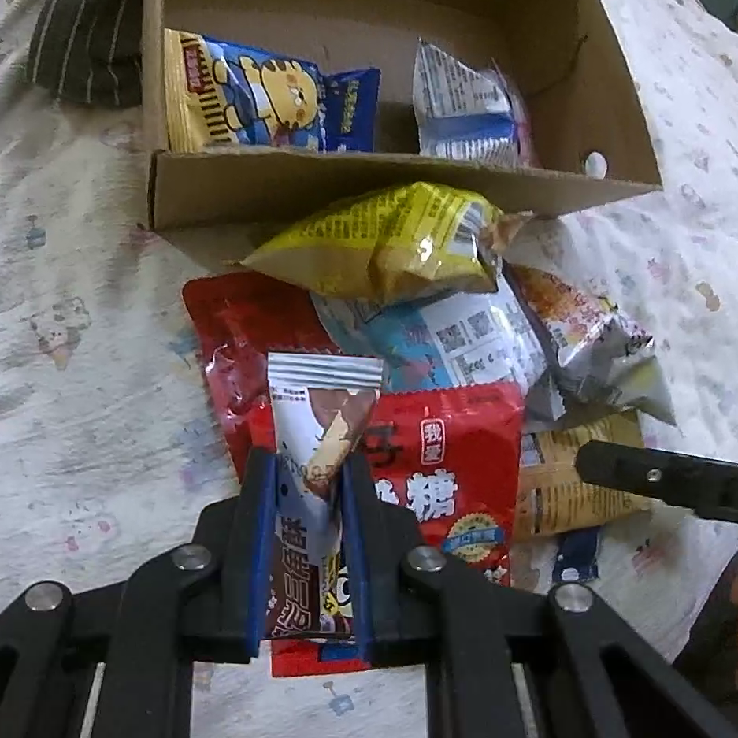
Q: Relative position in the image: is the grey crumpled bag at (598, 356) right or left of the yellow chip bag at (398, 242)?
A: right
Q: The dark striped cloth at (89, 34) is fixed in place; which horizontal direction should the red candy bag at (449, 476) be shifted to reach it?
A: left
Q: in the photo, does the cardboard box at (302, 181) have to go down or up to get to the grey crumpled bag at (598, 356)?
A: down
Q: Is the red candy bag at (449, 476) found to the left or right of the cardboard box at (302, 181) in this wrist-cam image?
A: right
